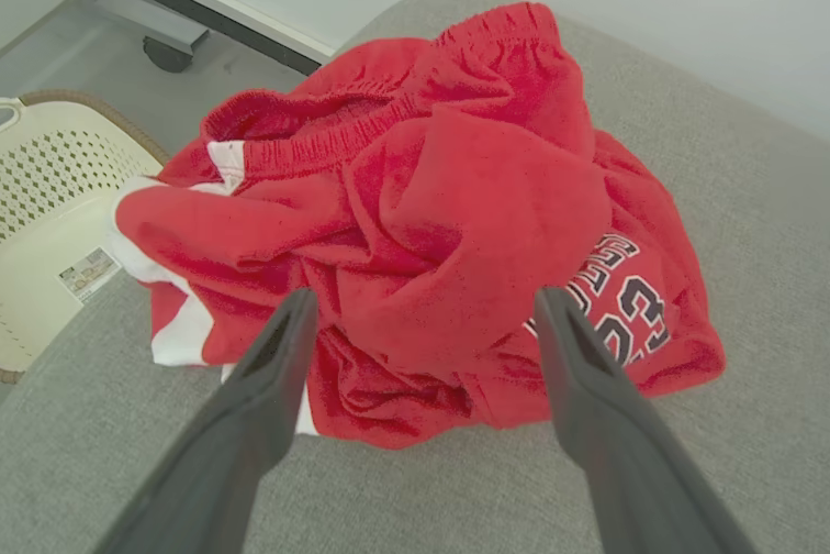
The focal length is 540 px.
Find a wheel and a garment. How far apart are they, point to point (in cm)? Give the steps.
Wheel: at (168, 57), depth ≈ 75.1 cm
Garment: at (429, 178), depth ≈ 16.0 cm
Difference in the image plane ≈ 47.4 cm
Depth difference = 75.1 - 16.0 = 59.1 cm
Straight-line distance = √(difference in the image plane² + depth difference²) = √(47.4² + 59.1²) = 75.8 cm
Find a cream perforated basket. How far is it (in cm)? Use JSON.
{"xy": [13, 211], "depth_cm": 60.5}
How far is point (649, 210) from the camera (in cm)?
26.3
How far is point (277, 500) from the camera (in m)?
0.225
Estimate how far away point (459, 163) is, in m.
0.157
